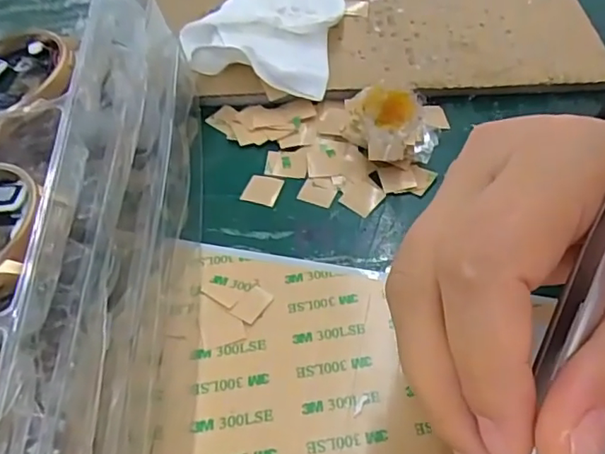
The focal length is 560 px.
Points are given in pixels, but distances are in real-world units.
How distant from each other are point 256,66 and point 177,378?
147 mm

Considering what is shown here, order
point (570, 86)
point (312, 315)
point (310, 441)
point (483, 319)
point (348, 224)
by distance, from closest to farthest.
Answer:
point (483, 319), point (310, 441), point (312, 315), point (348, 224), point (570, 86)

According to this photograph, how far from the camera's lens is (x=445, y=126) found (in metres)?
0.270

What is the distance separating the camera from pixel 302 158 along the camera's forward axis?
10.30 inches

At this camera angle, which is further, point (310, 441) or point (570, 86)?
point (570, 86)

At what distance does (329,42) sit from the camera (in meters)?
0.301

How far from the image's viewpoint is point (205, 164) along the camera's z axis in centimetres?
26.3

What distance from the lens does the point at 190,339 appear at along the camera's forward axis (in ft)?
0.683

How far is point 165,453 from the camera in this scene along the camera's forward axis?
7.24 inches

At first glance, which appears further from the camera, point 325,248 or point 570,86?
point 570,86

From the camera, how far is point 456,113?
0.279 meters

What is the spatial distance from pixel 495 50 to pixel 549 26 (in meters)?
0.042

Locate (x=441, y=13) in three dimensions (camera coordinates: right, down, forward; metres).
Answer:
(0.079, -0.122, 0.316)

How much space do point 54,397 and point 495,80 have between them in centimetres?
23.9

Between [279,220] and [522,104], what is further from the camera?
[522,104]

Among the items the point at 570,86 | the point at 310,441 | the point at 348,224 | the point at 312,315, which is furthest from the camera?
the point at 570,86

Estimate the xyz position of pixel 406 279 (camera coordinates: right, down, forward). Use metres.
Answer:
(0.025, 0.013, 0.131)

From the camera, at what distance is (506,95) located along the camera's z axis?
28.1 centimetres

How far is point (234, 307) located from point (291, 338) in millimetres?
25

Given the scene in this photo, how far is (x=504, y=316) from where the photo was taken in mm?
109

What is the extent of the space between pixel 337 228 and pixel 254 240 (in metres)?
0.035

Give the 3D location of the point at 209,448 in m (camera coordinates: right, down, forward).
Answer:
(-0.029, 0.071, 0.184)

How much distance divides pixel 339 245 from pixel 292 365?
0.055 metres
